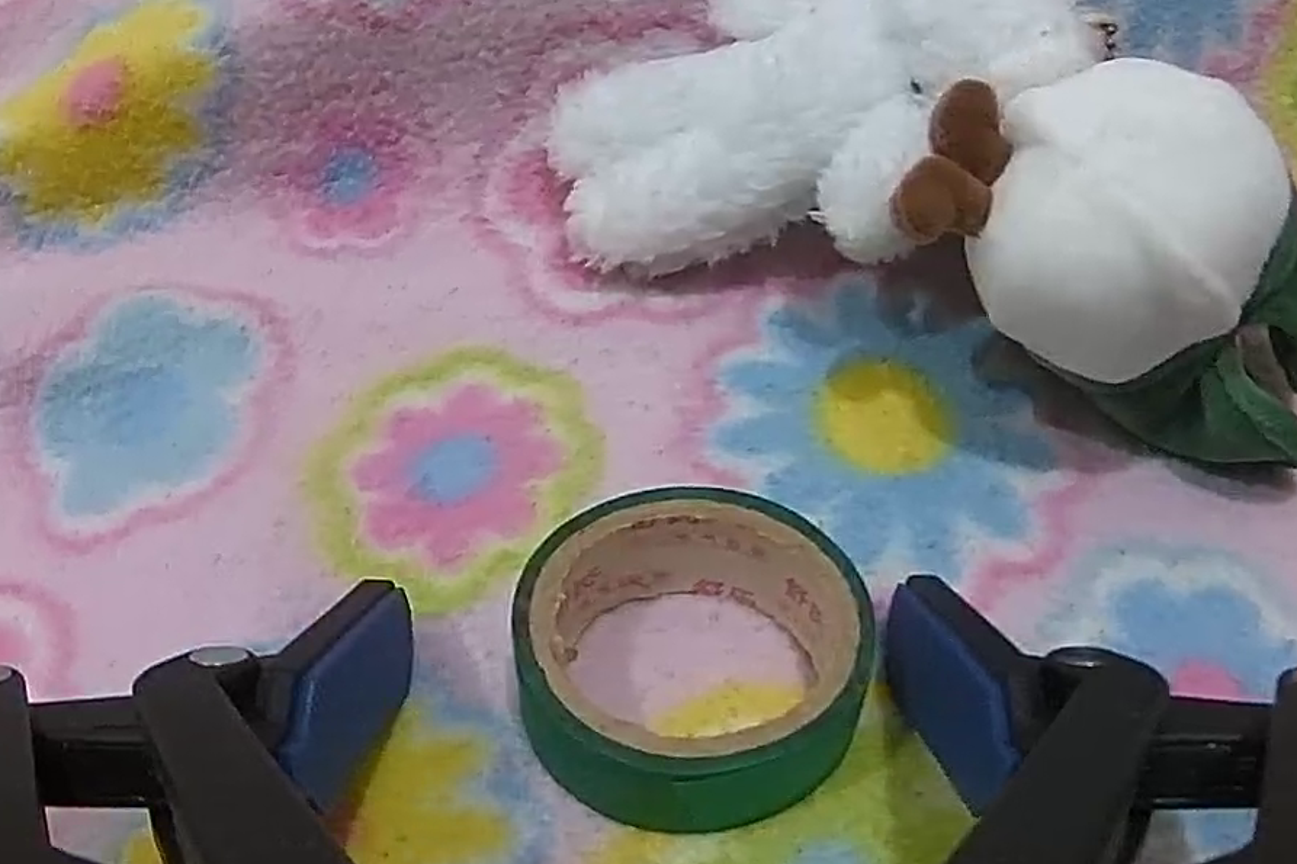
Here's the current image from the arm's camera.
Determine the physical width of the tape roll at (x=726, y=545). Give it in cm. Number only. 4.5
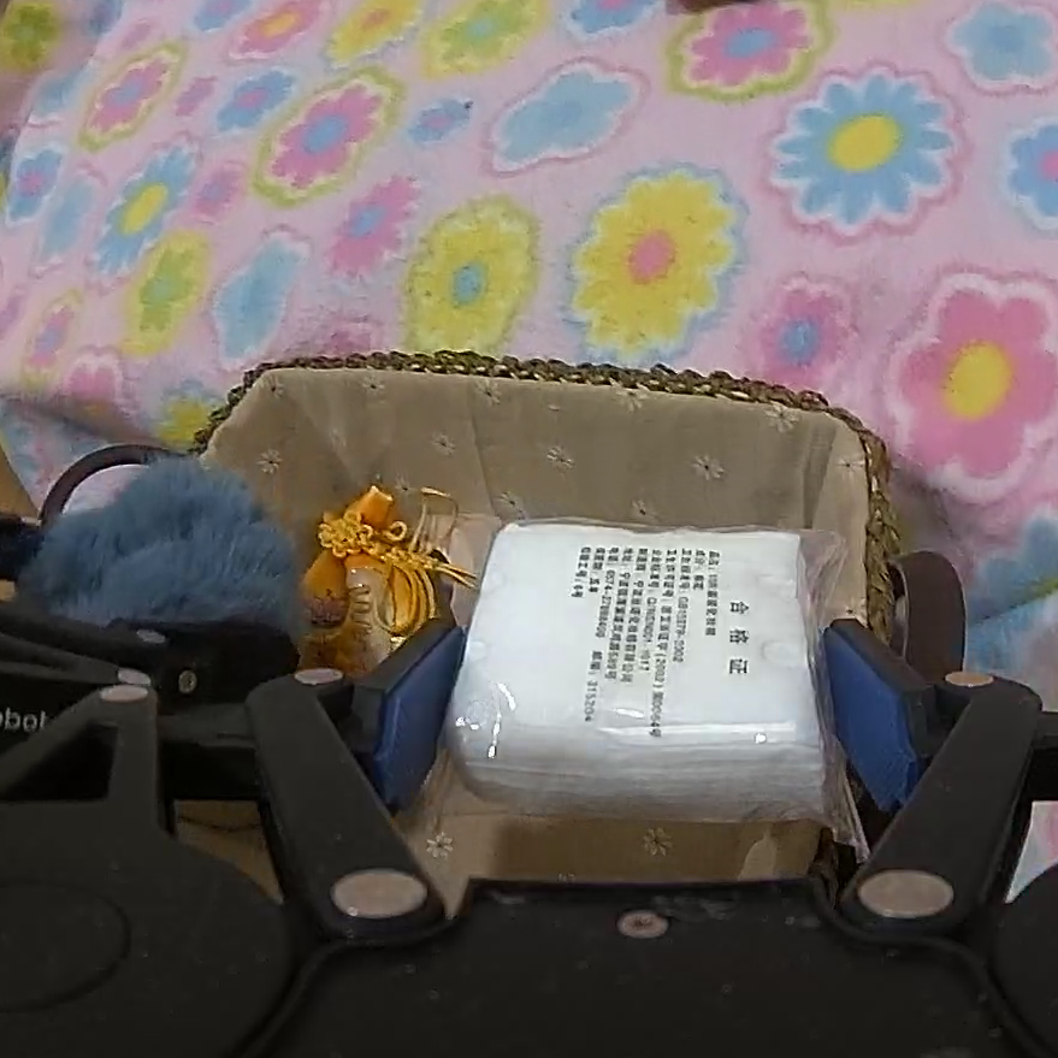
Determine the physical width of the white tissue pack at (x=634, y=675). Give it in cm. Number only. 5.1
